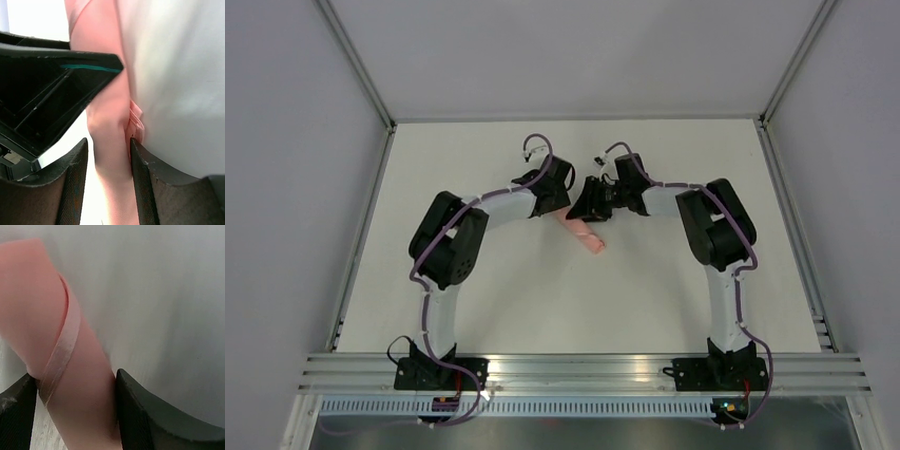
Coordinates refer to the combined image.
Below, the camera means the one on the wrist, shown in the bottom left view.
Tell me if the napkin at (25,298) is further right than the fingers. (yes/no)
no
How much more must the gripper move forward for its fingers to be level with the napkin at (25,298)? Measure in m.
0.014
